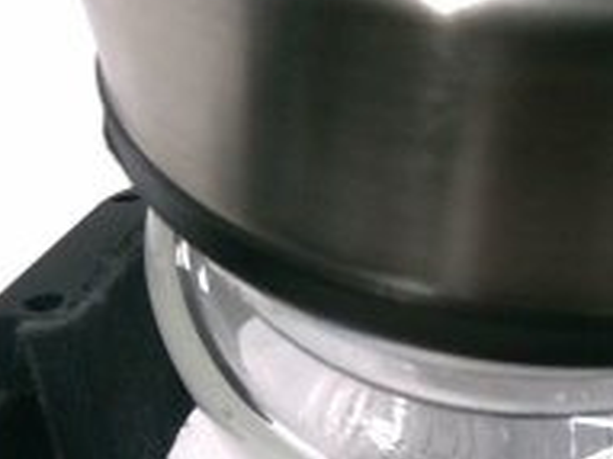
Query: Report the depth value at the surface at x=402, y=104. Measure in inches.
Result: 1.8 inches
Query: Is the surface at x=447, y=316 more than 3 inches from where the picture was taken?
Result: Nope
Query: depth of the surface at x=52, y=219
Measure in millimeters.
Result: 239 millimeters
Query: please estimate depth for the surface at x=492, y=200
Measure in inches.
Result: 1.9 inches
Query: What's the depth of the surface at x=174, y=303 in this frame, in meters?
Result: 0.086 meters
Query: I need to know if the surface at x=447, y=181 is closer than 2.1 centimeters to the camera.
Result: Nope
